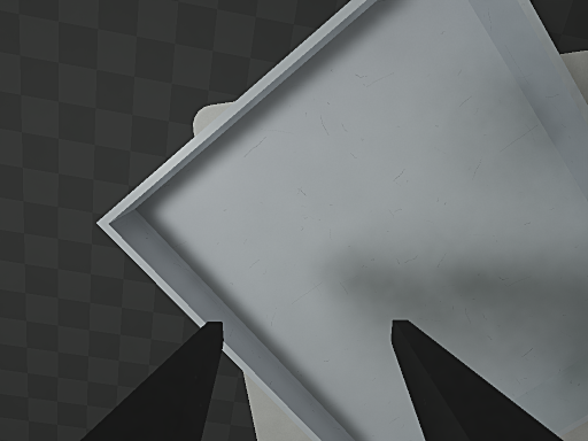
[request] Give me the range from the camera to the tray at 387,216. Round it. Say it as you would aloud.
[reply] Eight inches.
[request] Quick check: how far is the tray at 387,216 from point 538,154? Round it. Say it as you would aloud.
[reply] Four inches.
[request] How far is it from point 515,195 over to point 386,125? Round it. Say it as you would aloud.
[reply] Three inches.
